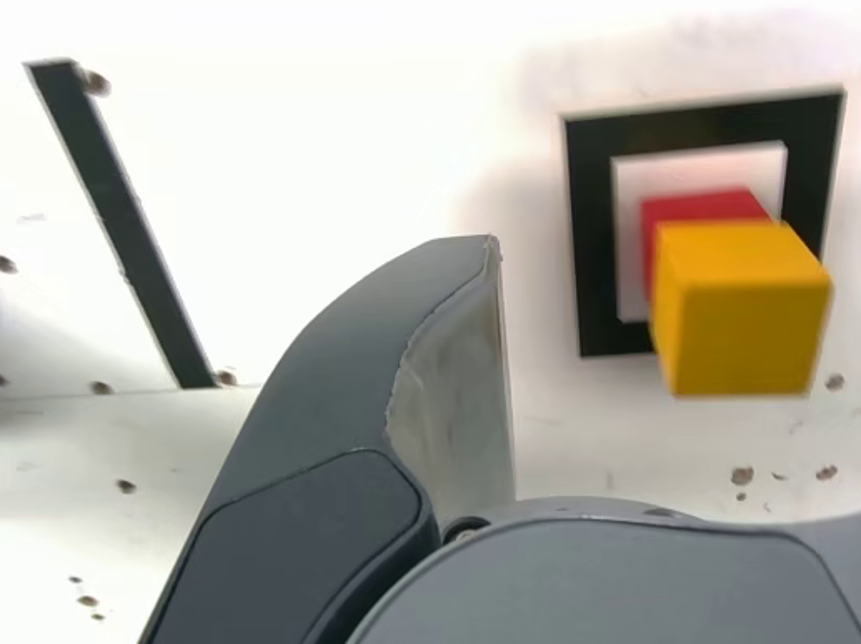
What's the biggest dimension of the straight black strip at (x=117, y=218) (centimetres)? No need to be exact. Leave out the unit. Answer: 15
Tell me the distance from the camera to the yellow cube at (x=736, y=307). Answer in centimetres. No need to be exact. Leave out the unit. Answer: 18
